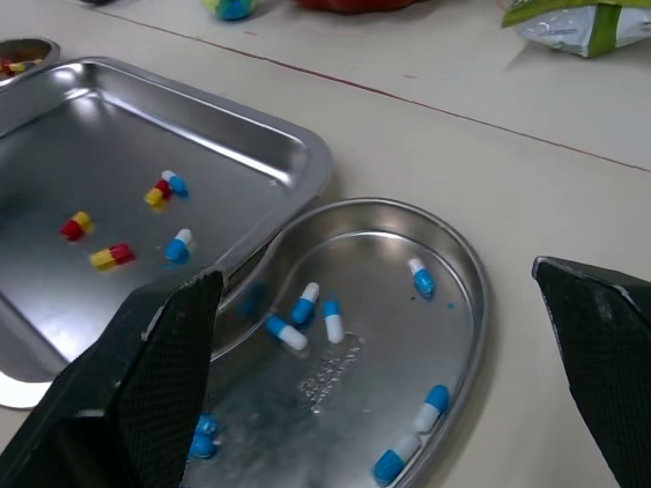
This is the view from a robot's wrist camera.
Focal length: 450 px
* **true distance the spot at [177, 251] to the spot at [611, 453]:** 8.8 in.
* **the spot at [177, 251] depth estimate:** 9.9 in.
* **the spot at [503, 128] distance from the spot at [246, 270]:** 7.6 in.
